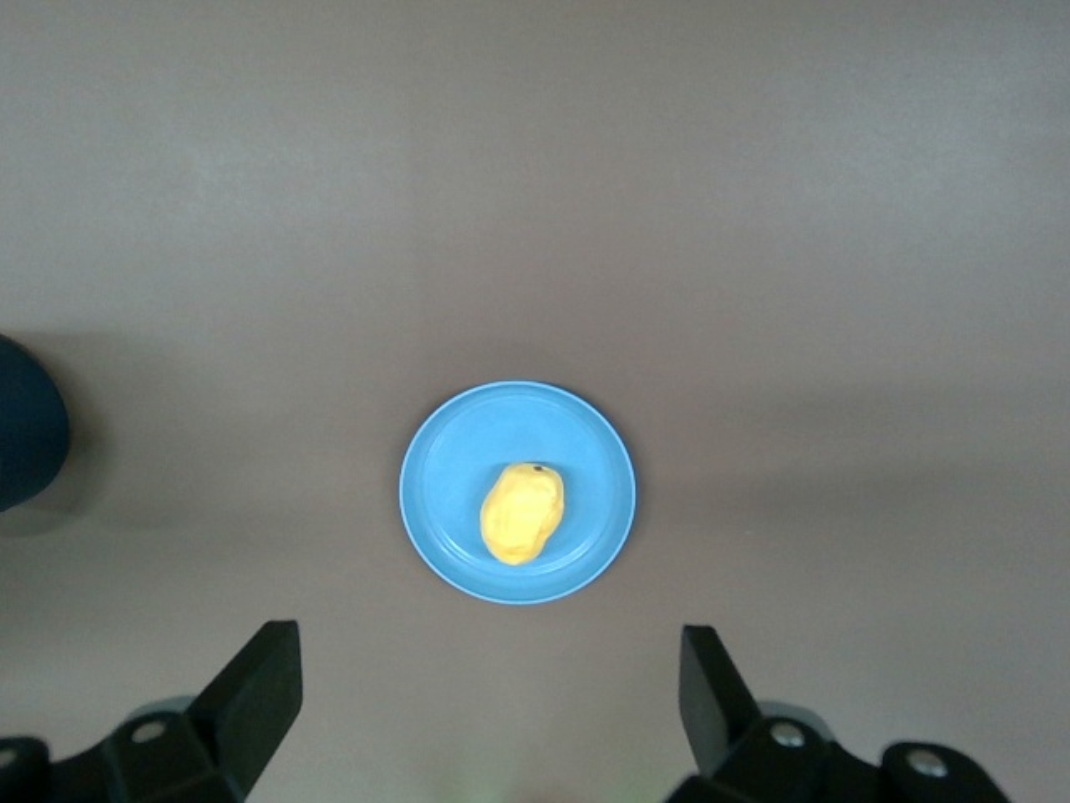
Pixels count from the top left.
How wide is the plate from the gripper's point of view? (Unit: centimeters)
20.1

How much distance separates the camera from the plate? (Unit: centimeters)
54.7

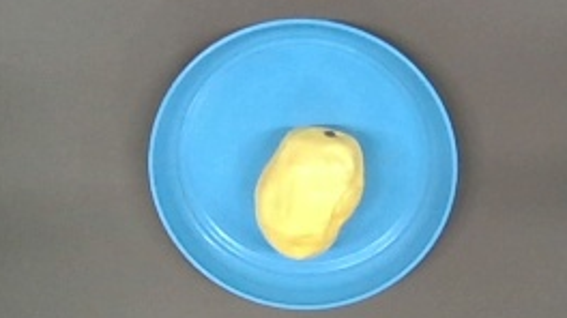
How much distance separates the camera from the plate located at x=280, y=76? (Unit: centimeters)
53.4

